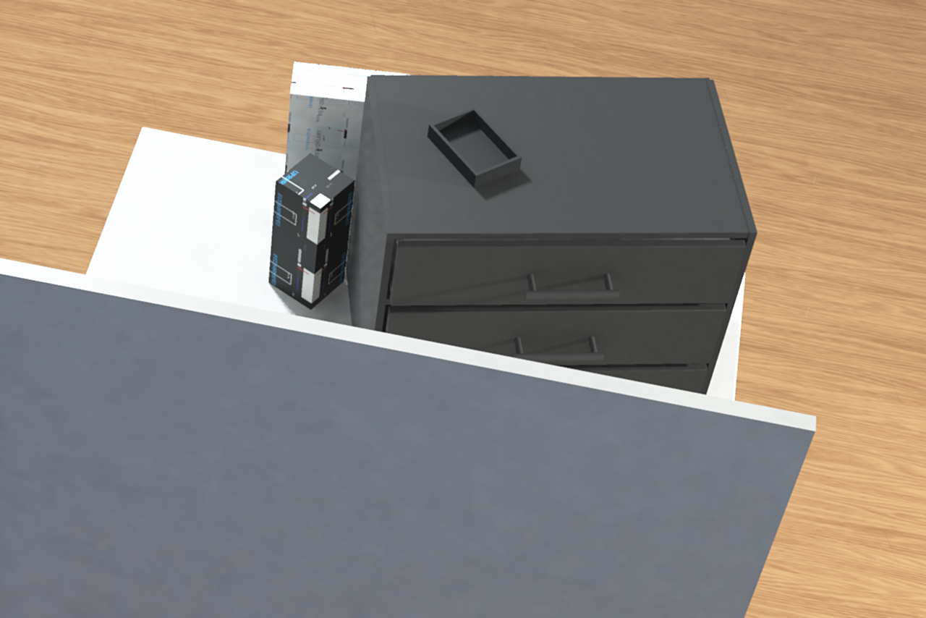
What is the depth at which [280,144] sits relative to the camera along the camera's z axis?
4.122 metres

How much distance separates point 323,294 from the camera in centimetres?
282.2

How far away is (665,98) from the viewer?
265.6 cm

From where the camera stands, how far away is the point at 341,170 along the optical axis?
9.396 ft

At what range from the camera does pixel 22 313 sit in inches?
86.50

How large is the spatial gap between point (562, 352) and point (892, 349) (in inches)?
58.63

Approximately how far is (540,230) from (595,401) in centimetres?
36.7

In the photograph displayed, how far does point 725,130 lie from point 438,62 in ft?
5.822

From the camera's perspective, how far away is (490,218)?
2476mm

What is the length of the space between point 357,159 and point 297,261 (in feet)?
0.575

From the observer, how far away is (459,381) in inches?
85.41

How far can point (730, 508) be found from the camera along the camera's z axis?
225.2cm

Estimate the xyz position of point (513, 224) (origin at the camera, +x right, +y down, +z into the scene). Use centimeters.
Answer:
(5.9, -9.9, 247.4)

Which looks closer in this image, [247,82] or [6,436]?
[6,436]

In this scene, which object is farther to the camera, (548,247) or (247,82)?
(247,82)

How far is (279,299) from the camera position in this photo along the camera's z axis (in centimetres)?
282.3

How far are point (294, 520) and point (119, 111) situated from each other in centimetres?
191.6

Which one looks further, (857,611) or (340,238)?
(857,611)

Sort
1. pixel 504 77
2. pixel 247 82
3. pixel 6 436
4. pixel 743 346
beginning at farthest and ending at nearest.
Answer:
pixel 247 82 → pixel 743 346 → pixel 504 77 → pixel 6 436

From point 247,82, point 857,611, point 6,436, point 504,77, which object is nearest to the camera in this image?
point 6,436

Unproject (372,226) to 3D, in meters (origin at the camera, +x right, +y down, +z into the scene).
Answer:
(-0.110, -0.100, 2.572)

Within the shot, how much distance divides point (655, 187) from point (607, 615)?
516 millimetres

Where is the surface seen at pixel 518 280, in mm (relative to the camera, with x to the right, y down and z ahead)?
(66, -34, 2510)
